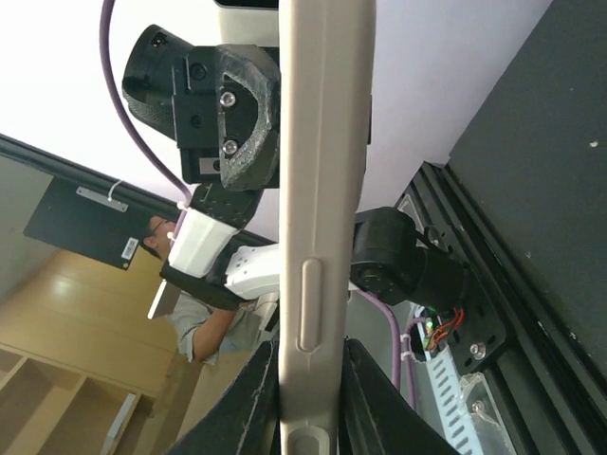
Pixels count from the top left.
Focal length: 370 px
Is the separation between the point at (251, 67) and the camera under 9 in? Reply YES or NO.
YES
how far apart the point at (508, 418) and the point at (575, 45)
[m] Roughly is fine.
That's roughly 0.39 m.
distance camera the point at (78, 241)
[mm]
820 mm.
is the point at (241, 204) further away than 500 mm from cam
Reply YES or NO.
NO
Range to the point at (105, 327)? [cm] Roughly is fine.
The point at (105, 327) sits about 301 cm away.
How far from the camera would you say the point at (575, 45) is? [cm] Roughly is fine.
Its depth is about 40 cm.
